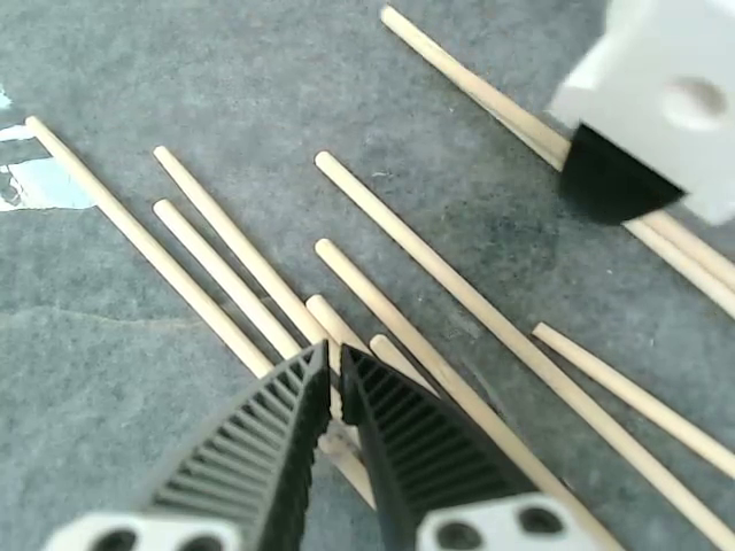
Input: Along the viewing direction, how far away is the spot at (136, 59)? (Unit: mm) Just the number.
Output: 170
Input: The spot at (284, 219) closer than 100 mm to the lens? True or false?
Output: false
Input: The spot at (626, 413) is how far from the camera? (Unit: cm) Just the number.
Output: 14.5
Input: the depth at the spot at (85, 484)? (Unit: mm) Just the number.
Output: 136
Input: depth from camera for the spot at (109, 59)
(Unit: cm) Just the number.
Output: 16.9
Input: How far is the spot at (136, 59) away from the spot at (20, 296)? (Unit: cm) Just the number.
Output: 8.3
